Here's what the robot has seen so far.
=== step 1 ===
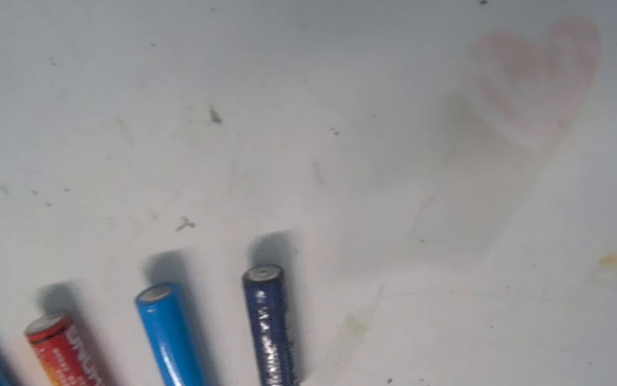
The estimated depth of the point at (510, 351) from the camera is 15.6 cm.
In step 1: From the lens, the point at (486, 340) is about 15.5 cm away.
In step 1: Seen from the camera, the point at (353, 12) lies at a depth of 13.0 cm.
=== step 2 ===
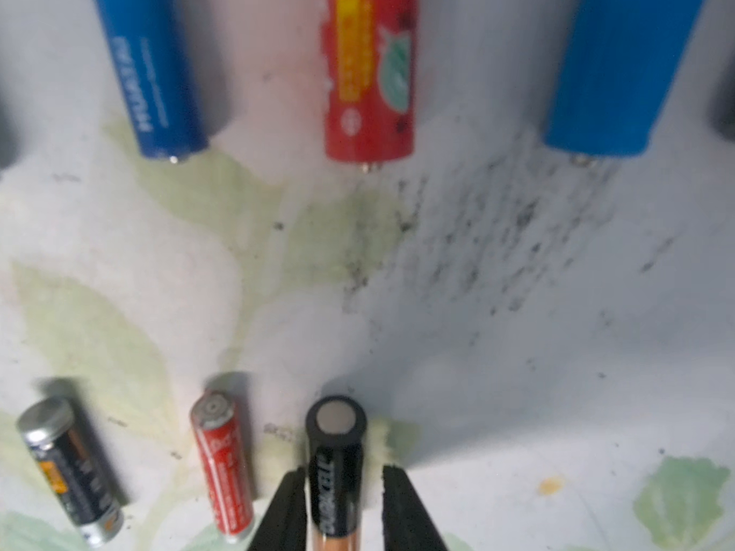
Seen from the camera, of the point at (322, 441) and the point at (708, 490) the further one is the point at (708, 490).
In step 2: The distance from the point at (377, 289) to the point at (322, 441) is 3.2 cm.
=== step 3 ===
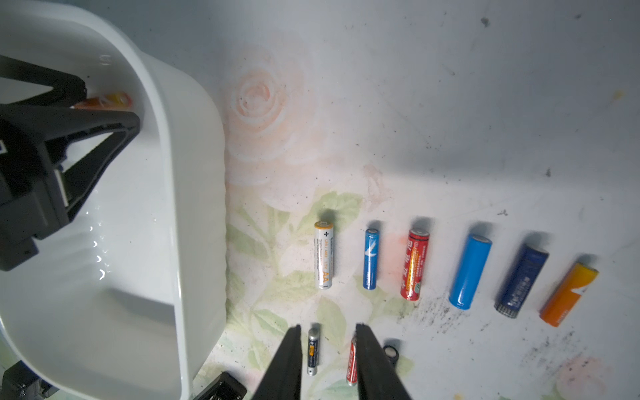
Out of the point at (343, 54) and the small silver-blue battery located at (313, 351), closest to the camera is the point at (343, 54).
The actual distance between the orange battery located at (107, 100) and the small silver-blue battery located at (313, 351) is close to 25.0 cm.
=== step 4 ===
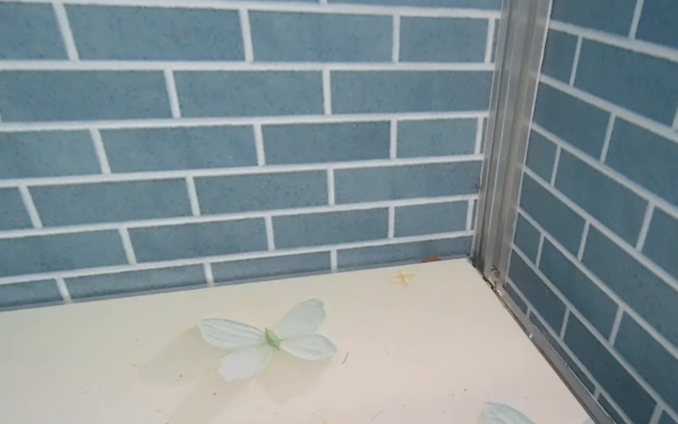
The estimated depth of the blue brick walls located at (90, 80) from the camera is 42.8 cm.
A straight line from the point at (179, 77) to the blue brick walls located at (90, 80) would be 6.3 cm long.
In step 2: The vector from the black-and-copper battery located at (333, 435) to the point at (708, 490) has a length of 12.1 cm.
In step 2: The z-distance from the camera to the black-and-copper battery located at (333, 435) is 7.7 cm.
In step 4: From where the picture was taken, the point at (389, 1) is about 44.7 cm away.
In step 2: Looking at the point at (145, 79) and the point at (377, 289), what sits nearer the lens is the point at (145, 79).
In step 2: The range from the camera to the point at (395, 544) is 7.3 cm.
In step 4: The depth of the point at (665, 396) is 30.8 cm.
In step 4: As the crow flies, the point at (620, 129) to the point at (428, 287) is 20.6 cm.
